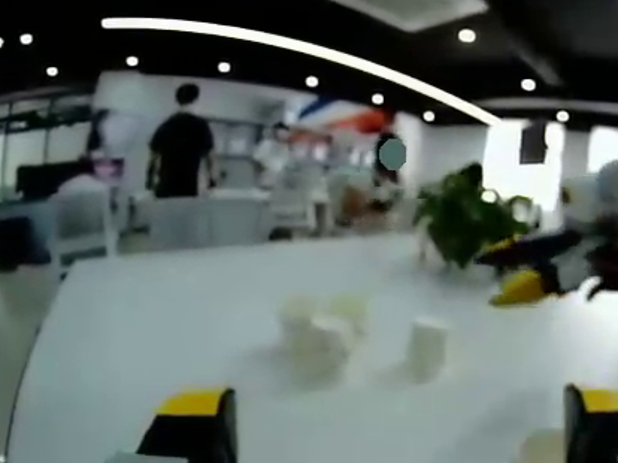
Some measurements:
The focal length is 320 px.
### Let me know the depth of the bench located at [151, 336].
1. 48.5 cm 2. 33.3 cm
1

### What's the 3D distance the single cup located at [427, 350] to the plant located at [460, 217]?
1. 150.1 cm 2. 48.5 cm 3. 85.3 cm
2

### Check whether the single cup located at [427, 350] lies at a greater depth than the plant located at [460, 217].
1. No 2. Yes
1

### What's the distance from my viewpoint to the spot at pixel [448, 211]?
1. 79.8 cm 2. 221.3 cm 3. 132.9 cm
1

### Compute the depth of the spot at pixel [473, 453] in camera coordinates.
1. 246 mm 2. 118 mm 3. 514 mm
1

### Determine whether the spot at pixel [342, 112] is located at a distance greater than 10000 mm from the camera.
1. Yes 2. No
2

